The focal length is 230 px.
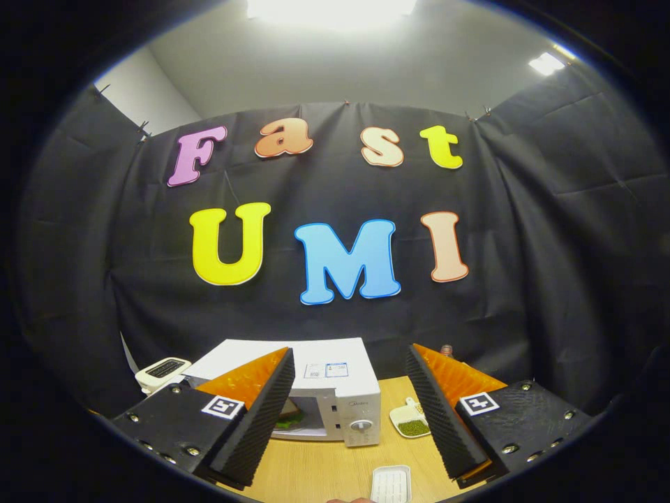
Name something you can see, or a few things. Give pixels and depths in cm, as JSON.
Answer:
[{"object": "microwave", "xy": [336, 390], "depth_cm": 31.8}, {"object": "bottle", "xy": [447, 348], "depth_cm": 48.9}]

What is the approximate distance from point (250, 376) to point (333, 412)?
0.35 metres

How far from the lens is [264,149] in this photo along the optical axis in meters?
0.72

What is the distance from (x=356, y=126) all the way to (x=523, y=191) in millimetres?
772

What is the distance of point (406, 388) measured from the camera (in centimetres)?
56.0

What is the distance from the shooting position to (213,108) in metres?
1.48

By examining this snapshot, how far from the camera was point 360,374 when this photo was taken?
374mm

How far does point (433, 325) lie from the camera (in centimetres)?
72.3

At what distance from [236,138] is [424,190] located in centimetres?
78.3

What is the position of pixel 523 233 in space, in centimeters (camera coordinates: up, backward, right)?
(9.1, -68.0, 78.0)

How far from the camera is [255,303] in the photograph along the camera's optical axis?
0.69 m

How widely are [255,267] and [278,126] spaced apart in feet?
2.05

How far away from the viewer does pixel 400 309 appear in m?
0.74

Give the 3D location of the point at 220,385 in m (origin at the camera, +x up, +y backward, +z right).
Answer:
(-0.076, -0.082, -0.060)

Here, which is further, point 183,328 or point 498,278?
point 498,278

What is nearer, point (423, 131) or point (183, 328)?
point (183, 328)

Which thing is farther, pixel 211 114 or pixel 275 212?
pixel 211 114

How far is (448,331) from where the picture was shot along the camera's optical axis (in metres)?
0.71
